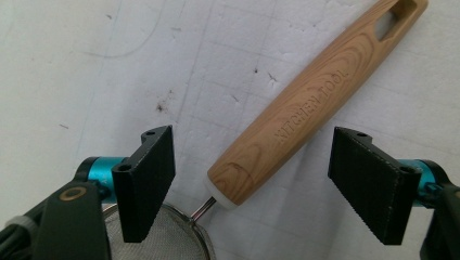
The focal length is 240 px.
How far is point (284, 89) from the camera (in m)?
0.10
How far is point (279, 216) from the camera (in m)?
0.11
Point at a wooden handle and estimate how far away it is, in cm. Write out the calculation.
Location: (324, 85)
Edge pixels: (300, 73), (337, 110)
Span in the image = √((337 - 300)² + (110 - 73)²) = 52 px
Real span ≈ 2.2 cm
Depth = focal length × real span / span in the image = 240 × 2.2 / 52 = 10.2 cm
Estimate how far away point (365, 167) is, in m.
0.07
